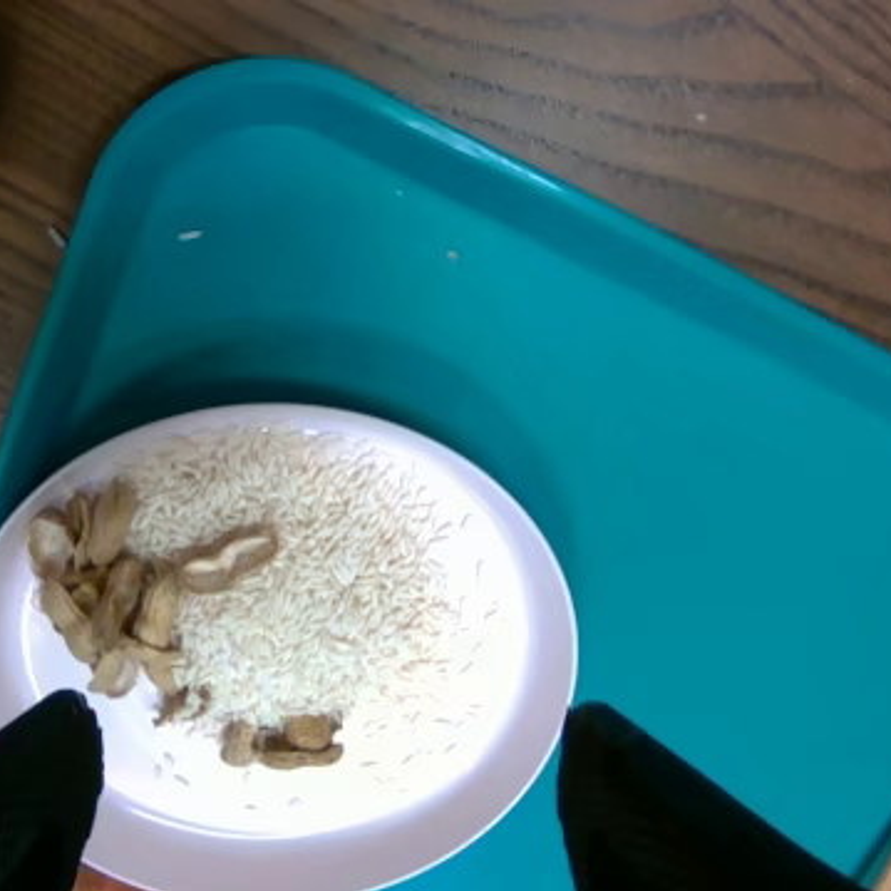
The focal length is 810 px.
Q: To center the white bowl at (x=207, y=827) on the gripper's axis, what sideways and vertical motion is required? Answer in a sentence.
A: The lateral and vertical move bringing the gripper in line with the white bowl is 0.043 metres left and 0.172 metres down.
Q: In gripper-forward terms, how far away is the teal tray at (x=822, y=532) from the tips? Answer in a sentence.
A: The fingertips would come level with the teal tray after a forward move of 0.149 metres.
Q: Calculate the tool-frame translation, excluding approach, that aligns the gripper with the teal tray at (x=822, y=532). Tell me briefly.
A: Shift 0.158 metres right and 0.065 metres down.
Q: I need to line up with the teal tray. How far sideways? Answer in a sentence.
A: Laterally, the teal tray lies away from the gripper tips by 0.158 metres right.
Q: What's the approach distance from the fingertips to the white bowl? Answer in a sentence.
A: The remaining forward travel before the fingers are even with the white bowl is 0.124 metres.
